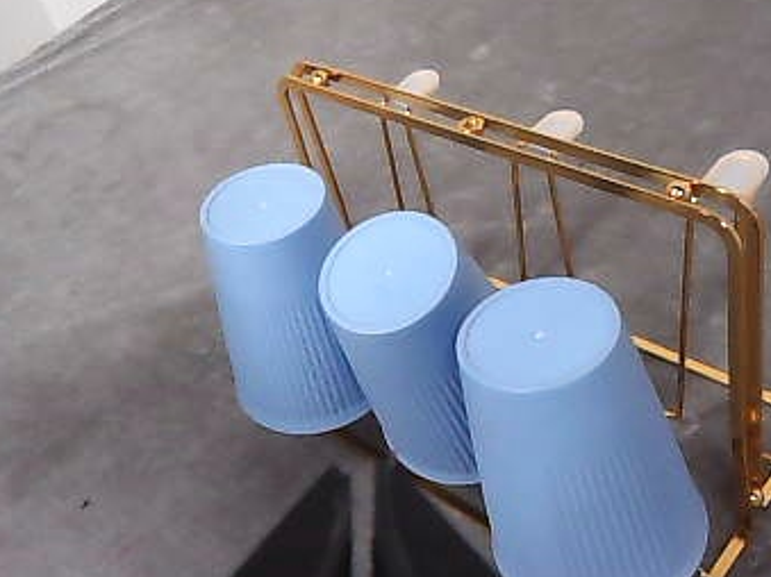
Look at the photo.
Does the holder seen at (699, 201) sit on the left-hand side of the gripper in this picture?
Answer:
no
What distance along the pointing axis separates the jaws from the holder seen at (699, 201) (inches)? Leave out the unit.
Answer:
9
